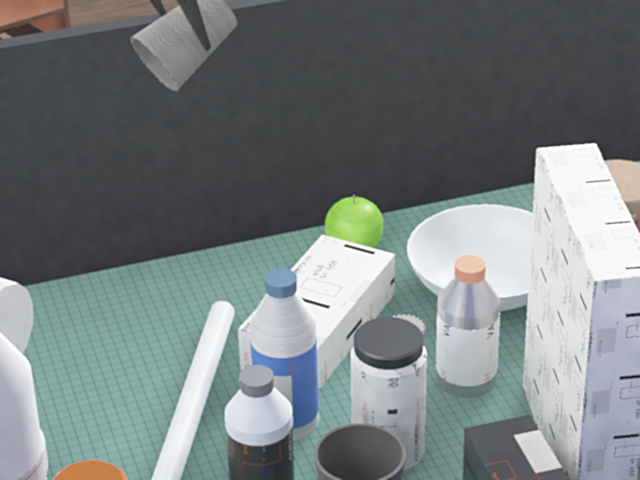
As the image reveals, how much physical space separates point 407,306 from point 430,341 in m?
0.06

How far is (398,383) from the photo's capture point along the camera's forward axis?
1.56 meters

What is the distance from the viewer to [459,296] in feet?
5.46

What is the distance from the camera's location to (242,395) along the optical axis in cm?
154.3

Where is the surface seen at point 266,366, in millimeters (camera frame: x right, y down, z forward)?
(-50, 118, 1624)

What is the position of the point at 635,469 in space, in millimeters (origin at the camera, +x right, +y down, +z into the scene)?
(276, 201, 1530)

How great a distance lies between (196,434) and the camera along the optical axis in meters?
1.68

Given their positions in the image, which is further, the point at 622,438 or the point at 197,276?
the point at 197,276

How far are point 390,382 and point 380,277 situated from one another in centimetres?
26.5

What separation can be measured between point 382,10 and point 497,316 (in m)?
0.46

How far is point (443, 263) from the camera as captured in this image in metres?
1.89

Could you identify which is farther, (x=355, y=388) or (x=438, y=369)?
(x=438, y=369)

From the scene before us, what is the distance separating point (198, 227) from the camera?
6.771 ft

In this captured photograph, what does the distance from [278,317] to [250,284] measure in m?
0.29

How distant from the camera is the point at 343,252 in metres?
1.84

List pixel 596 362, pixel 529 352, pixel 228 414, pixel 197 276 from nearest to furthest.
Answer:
pixel 596 362, pixel 228 414, pixel 529 352, pixel 197 276

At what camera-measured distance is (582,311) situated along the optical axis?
57.23 inches

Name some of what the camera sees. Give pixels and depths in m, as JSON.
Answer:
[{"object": "jar", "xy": [391, 381], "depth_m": 1.561}, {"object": "cup", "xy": [181, 43], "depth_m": 1.755}]
